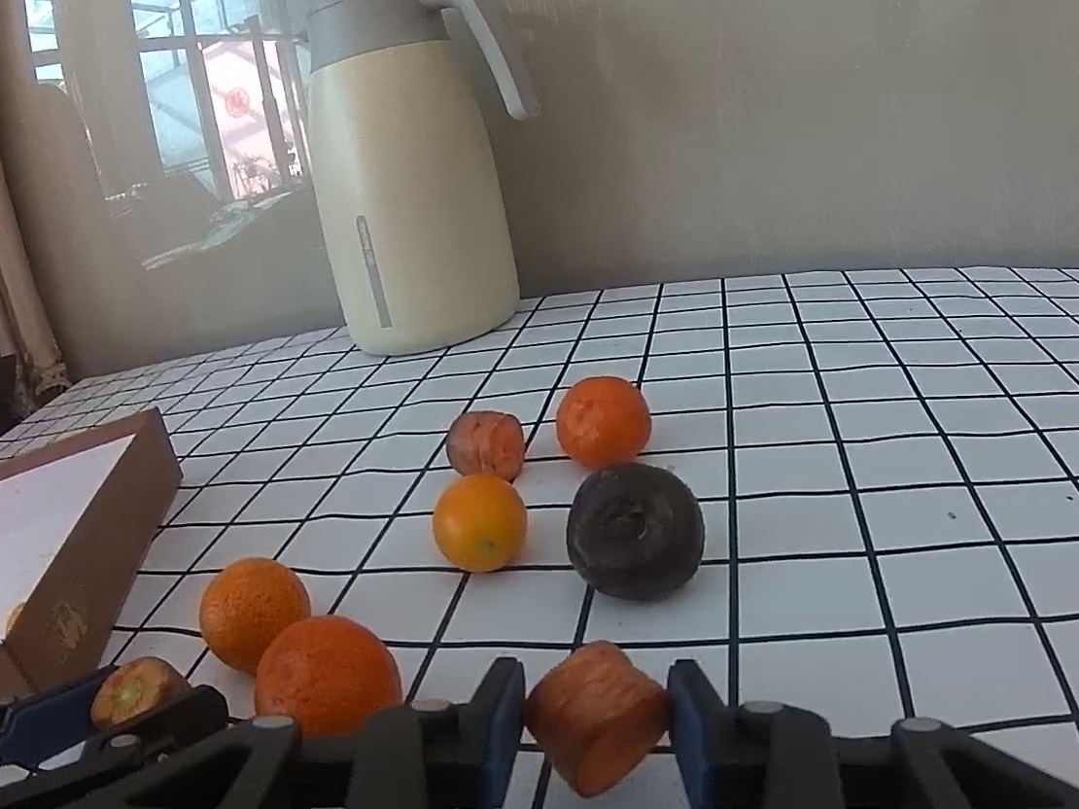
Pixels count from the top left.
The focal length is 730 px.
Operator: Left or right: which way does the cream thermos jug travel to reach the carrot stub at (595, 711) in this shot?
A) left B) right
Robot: B
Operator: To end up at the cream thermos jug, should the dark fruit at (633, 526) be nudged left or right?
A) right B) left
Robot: B
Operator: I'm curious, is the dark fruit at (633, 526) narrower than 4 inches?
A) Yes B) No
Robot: A
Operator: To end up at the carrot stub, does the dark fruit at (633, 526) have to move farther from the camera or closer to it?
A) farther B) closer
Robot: B
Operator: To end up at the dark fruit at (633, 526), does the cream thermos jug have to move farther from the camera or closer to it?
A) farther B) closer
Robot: B
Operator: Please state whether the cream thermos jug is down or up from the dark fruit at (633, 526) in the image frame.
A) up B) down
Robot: A
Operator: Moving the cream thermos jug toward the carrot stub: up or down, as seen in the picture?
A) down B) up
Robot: A
